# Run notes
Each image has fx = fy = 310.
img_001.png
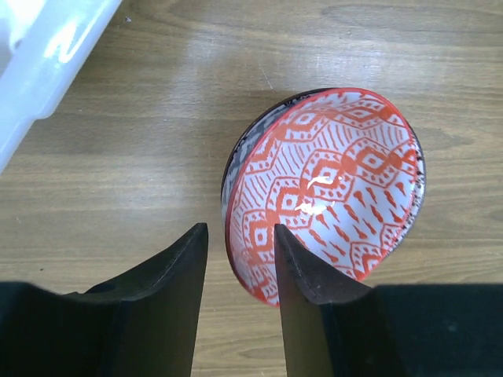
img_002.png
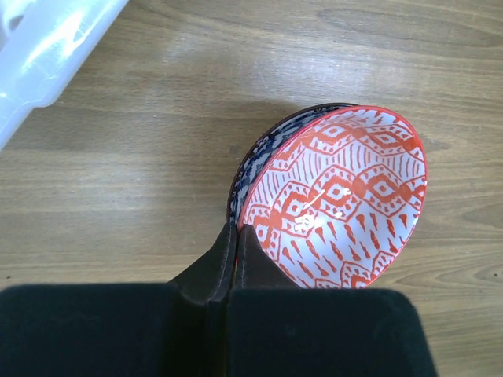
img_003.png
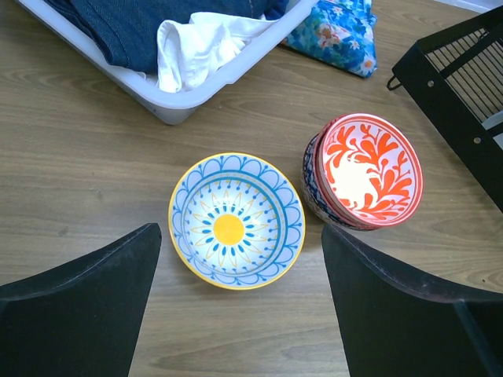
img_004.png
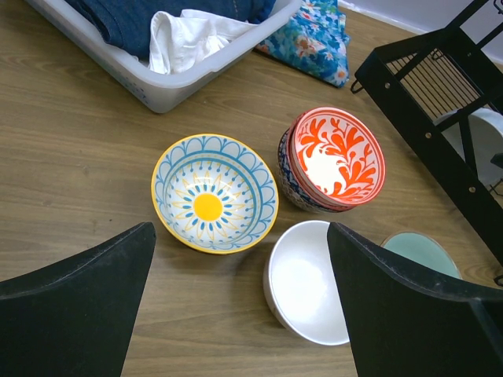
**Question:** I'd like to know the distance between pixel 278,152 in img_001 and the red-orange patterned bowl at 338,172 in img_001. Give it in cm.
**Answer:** 4.0

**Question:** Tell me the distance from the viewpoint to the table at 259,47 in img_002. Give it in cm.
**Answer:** 19.5

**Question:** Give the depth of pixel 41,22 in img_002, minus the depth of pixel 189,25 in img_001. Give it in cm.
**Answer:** -10.4

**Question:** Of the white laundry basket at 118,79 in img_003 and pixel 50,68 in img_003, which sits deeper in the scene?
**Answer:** pixel 50,68 in img_003

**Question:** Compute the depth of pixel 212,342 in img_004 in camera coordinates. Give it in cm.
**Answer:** 29.8

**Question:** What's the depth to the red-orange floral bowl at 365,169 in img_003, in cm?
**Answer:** 34.0

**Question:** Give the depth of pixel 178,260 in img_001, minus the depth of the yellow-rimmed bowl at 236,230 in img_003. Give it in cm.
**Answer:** -20.9

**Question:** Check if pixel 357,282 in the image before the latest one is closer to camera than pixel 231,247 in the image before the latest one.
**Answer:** Yes.

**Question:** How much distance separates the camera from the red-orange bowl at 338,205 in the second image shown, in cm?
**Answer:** 20.2

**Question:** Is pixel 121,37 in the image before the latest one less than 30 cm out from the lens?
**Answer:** Yes.

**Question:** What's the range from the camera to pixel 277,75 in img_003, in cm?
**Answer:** 41.8

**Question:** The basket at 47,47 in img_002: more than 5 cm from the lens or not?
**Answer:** Yes.

